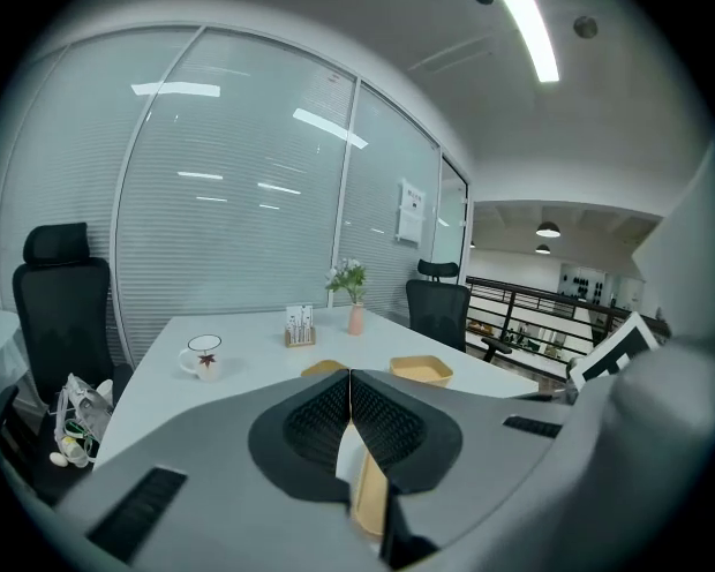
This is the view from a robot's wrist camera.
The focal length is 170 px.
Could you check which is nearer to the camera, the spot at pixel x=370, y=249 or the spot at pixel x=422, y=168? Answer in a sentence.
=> Comparing the spot at pixel x=370, y=249 with the spot at pixel x=422, y=168, the nearer to the camera is the spot at pixel x=370, y=249.
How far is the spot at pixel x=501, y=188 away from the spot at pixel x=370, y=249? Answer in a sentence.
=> The Euclidean distance from the spot at pixel x=501, y=188 to the spot at pixel x=370, y=249 measures 232.6 cm.
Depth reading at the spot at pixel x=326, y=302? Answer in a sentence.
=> From the lens, the spot at pixel x=326, y=302 is about 101.6 cm away.
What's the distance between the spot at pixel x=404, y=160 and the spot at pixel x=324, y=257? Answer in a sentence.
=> distance from the spot at pixel x=404, y=160 to the spot at pixel x=324, y=257 is roughly 104.2 cm
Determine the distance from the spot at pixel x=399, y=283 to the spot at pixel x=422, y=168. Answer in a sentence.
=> Going straight from the spot at pixel x=399, y=283 to the spot at pixel x=422, y=168 covers 106.7 cm.
